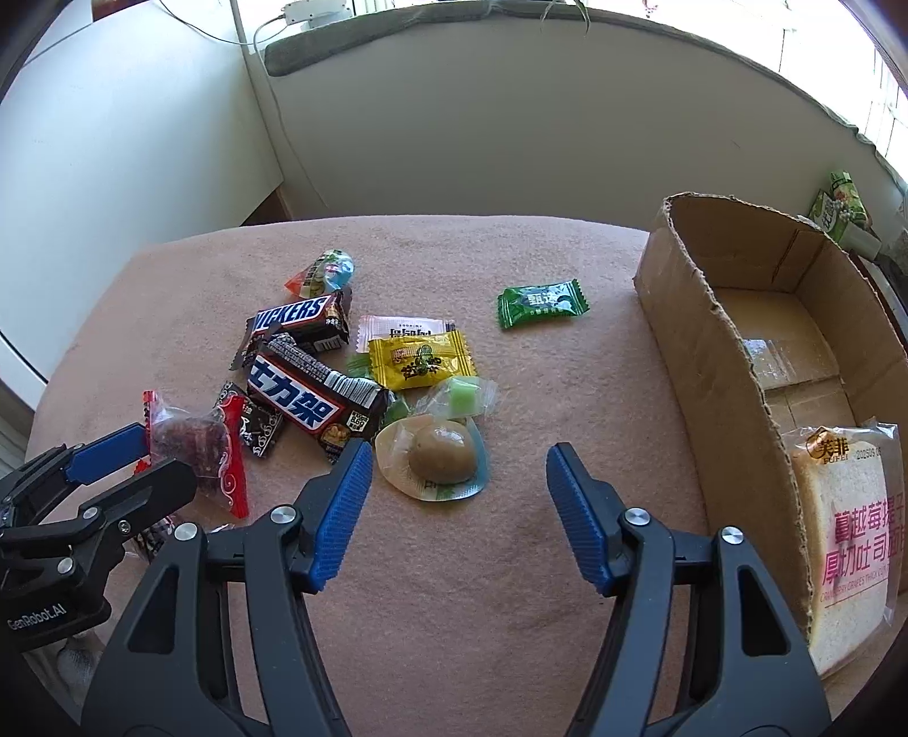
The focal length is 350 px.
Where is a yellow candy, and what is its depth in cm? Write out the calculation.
Pixel: (408, 361)
Endpoints: (371, 366), (470, 355)
Size in the image = sqrt((470 - 371)**2 + (366 - 355)**2) = 100 px
Physical size ~ 4.6 cm
Distance from the camera = focal length * physical size / size in the image = 350 * 4.6 / 100 = 16.1 cm
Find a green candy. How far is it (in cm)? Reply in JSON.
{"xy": [518, 303], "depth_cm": 17.7}
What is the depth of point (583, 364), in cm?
15.8
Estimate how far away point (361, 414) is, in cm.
14.6
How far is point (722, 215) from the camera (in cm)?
13.8
